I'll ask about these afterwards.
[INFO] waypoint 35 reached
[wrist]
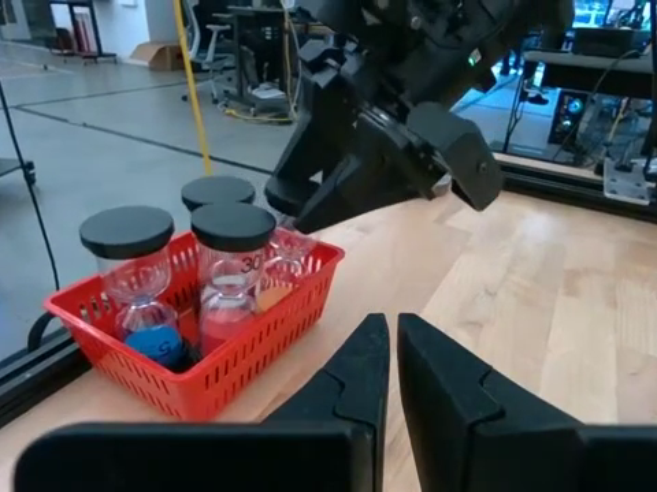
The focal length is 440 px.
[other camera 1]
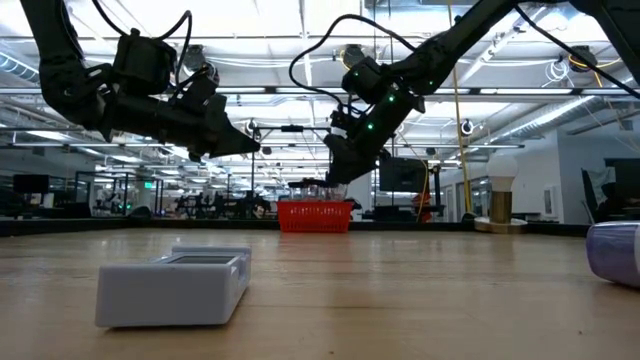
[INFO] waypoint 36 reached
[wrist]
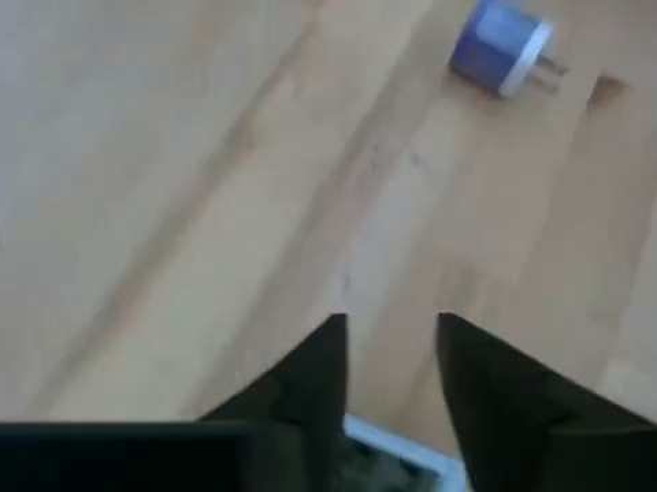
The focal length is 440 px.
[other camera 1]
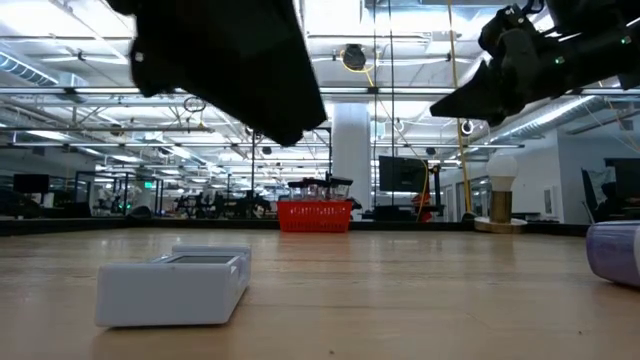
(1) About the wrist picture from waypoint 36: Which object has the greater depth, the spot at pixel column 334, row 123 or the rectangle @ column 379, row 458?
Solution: the spot at pixel column 334, row 123
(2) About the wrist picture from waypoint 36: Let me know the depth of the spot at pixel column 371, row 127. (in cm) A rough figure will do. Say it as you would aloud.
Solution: twenty centimetres
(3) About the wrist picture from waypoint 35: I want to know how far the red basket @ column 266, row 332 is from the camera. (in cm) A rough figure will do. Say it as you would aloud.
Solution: twenty-six centimetres
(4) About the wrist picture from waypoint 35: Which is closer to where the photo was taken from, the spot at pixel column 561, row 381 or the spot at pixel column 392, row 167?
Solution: the spot at pixel column 392, row 167
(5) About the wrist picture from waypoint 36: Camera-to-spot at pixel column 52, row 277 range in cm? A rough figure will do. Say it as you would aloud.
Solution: seventeen centimetres
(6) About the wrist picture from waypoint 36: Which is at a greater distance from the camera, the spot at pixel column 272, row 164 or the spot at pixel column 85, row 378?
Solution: the spot at pixel column 272, row 164
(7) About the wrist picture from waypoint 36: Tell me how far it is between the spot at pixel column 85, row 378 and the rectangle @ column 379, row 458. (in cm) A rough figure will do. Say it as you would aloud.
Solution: eleven centimetres
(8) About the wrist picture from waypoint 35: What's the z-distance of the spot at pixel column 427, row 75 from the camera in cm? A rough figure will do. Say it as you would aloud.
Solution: twenty-four centimetres
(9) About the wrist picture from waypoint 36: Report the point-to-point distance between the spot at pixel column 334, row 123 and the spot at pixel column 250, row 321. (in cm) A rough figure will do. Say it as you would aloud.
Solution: nine centimetres
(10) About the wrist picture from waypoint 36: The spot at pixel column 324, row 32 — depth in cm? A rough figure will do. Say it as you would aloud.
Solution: twenty-two centimetres
